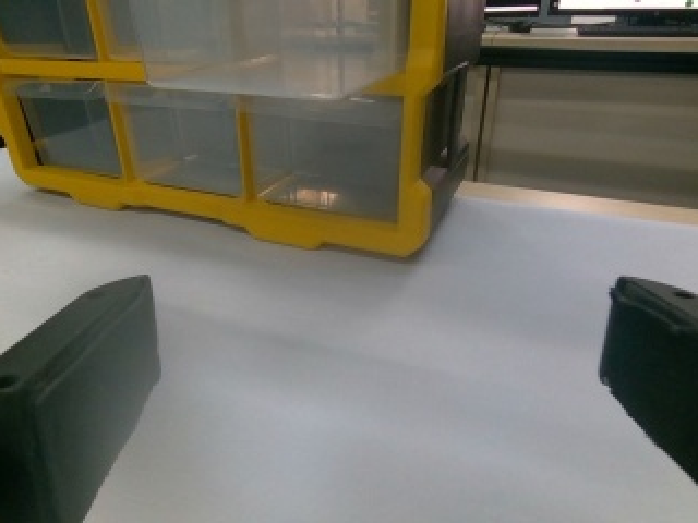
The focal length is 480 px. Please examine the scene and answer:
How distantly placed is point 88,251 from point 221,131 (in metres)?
0.13

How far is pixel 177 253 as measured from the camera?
33.2cm

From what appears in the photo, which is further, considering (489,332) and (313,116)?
(313,116)

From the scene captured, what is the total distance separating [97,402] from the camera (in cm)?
7.0

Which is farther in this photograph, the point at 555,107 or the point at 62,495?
the point at 555,107

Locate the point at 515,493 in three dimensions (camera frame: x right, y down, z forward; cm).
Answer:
(6.0, 8.4, 17.2)

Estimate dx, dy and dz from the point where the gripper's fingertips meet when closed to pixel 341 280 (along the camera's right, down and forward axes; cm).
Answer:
(-1.0, 0.5, 18.8)

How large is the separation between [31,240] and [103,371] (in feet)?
1.14

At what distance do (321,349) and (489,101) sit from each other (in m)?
1.35

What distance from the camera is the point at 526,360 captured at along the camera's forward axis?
0.764 feet

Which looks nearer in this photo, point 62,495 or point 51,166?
point 62,495

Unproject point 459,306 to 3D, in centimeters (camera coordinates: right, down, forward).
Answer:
(6.3, 2.6, 27.4)

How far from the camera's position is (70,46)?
364 mm

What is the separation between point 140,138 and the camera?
0.38 metres

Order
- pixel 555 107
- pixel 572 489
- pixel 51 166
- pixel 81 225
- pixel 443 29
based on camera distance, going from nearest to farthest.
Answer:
pixel 572 489 → pixel 443 29 → pixel 81 225 → pixel 51 166 → pixel 555 107

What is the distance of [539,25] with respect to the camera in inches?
59.32

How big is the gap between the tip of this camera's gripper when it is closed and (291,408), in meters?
0.12

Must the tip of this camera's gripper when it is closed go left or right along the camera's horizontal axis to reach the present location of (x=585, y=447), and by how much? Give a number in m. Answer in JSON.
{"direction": "right", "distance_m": 0.088}

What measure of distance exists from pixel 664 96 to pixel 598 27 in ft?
1.01

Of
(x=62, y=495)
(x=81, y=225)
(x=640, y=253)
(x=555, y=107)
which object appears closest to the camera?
(x=62, y=495)

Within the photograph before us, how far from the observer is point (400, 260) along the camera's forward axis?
32.2cm

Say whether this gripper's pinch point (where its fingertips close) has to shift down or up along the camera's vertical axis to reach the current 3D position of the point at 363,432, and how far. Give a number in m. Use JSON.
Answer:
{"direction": "down", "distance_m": 0.064}

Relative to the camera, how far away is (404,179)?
29.1 centimetres

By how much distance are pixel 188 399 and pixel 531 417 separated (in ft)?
0.49

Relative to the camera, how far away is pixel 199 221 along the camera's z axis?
0.38 meters

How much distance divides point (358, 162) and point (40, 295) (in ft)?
0.71

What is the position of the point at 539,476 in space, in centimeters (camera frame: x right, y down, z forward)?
(7.1, 8.0, 17.8)
